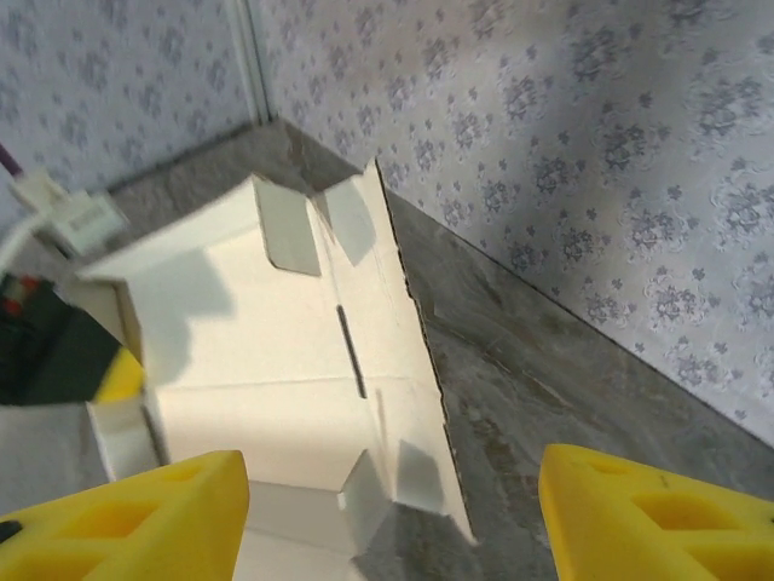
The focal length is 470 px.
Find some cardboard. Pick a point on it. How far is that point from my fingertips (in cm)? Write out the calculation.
Where the fingertips would meet: pixel (393, 470), depth ~ 9.3 cm
Cardboard: pixel (267, 315), depth ~ 21.8 cm
Ahead = object depth - fingertip depth = 21.8 - 9.3 = 12.5 cm
Right of the fingertips ~ -5.7 cm
Down from the fingertips ~ -2.4 cm
Total distance = sqrt(ahead**2 + right**2 + down**2) = sqrt(12.5**2 + (-5.7)**2 + (-2.4)**2) = 13.9 cm
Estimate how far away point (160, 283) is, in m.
0.261
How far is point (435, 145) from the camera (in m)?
0.612
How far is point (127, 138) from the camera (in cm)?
72.7
